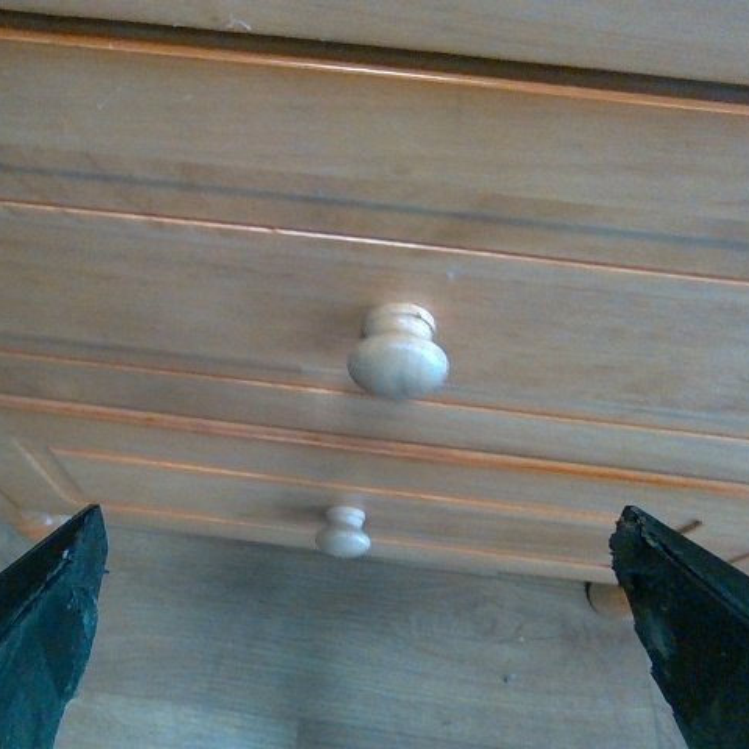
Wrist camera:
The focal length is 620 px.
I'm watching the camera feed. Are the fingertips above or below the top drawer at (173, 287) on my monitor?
below
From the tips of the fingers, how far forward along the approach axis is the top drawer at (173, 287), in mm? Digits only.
78
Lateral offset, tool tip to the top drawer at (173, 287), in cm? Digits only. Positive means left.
+4.1
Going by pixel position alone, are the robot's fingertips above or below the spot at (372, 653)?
above
